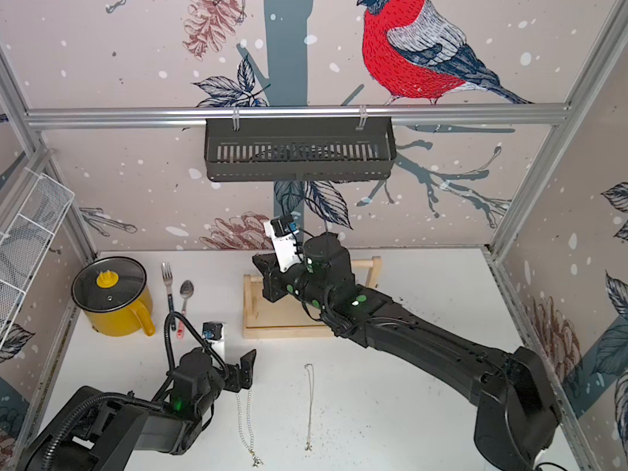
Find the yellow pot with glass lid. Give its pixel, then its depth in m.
(116, 295), 0.976 m
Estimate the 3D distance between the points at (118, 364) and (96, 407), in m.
0.486
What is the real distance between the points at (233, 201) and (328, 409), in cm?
58.8
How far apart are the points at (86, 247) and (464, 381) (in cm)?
106.8
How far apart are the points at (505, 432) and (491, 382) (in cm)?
5.5
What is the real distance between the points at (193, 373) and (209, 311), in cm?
38.0
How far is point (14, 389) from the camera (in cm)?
93.6
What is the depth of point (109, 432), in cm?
48.8
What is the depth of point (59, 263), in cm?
113.4
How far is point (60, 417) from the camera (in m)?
0.499
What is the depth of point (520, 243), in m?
1.185
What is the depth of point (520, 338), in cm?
106.0
